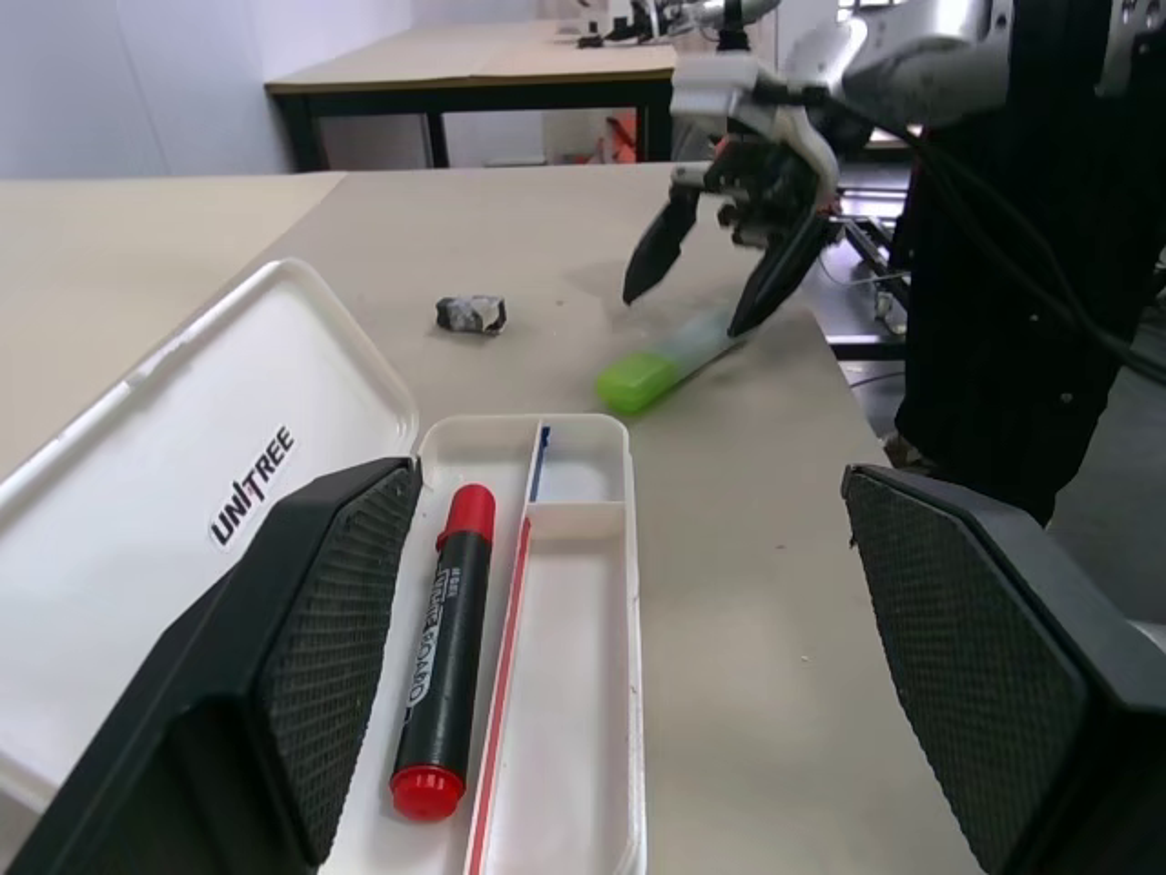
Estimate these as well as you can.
[request] If this photo were flipped left-to-right, would the green-capped highlighter seen at x=642, y=378 appear to the left or right of the bright red cap seen at x=427, y=792?
[reply] Left.
[request] If I tell someone to run a cable straight from the camera to one object, which needs less cable, the lid seen at x=268, y=396 or the green-capped highlighter seen at x=642, y=378?
[reply] The lid.
[request] Flicking between left and right images of a stereo camera here, which would appear to jump more: the lid seen at x=268, y=396 or the green-capped highlighter seen at x=642, y=378?
[reply] The lid.
[request] Which of the lid seen at x=268, y=396 or the green-capped highlighter seen at x=642, y=378 would a right-to-left scan of the image pass over second?
[reply] The lid.
[request] In a top-to-bottom list of what's in the photo, would the lid seen at x=268, y=396 be placed ahead of the bright red cap seen at x=427, y=792?
[reply] Yes.
